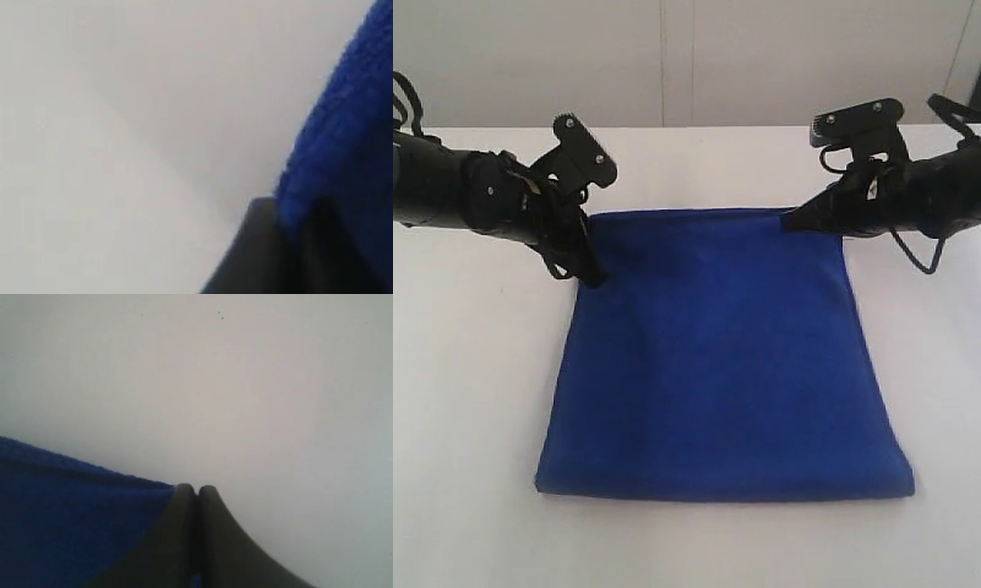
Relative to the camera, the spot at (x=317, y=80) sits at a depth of 18 cm.
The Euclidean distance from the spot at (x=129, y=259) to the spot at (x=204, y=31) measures 7 cm.
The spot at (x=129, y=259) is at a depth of 20 cm.
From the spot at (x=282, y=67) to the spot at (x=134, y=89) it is 5 cm.
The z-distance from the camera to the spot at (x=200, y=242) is 19 cm.
